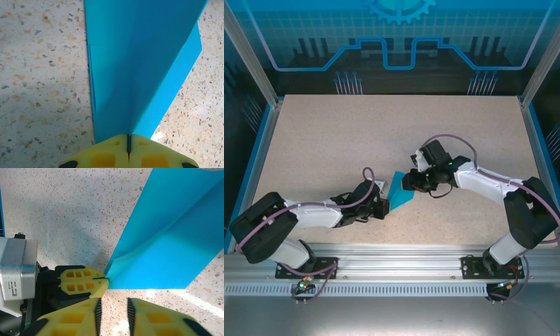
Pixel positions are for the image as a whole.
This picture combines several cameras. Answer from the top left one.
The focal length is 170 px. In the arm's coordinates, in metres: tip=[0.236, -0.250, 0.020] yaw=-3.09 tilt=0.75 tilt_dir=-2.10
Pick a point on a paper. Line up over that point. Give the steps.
Paper: at (140, 44)
Going straight down, the gripper lands at: (121, 139)
Error right in the image ≈ 0.013 m
Error up in the image ≈ 0.062 m
Image right, in the arm's axes = (cos(yaw), sin(yaw)) = (cos(-3.09), sin(-3.09)) = (-0.999, -0.052)
Image up, in the arm's axes = (-sin(yaw), cos(yaw)) = (0.052, -0.999)
Move = error right × image right + error up × image up = 0.013 × (-0.999, -0.052) + 0.062 × (0.052, -0.999) = (-0.010, -0.063) m
Target = tip + move = (0.236, -0.250) + (-0.010, -0.063) = (0.226, -0.313) m
Length of the move = √((-0.010)² + (-0.063)²) = 0.064 m
Lined up before moving (within 0.02 m)? 0.064 ≥ 0.02, so no
